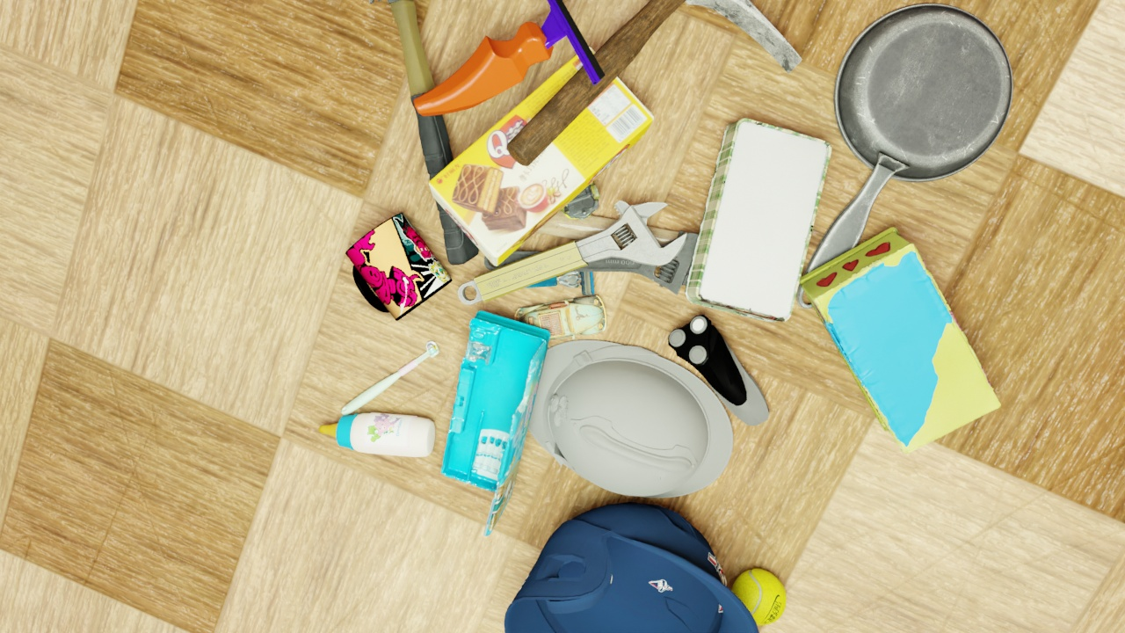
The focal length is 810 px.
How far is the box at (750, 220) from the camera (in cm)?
87.8
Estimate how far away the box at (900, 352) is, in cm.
88.9
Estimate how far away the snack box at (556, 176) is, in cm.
87.2
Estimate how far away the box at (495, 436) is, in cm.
92.9
